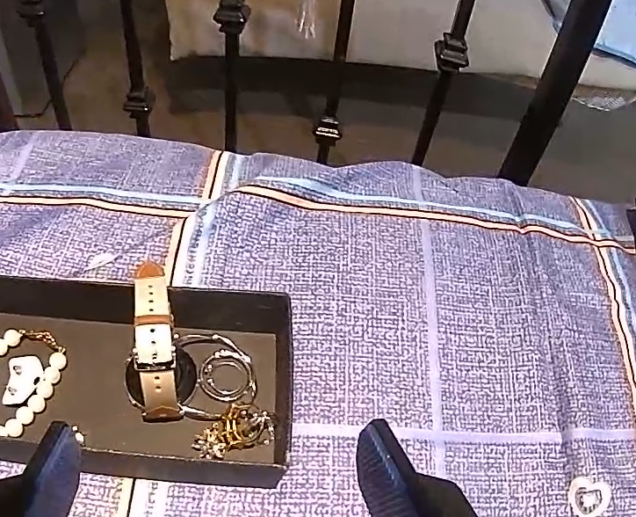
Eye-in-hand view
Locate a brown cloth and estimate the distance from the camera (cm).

I don't see a brown cloth.

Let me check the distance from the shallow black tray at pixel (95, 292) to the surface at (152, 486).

Approximately 10.9 cm

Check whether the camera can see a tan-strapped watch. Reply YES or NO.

YES

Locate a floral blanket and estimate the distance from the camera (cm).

No floral blanket in view, so I can't say.

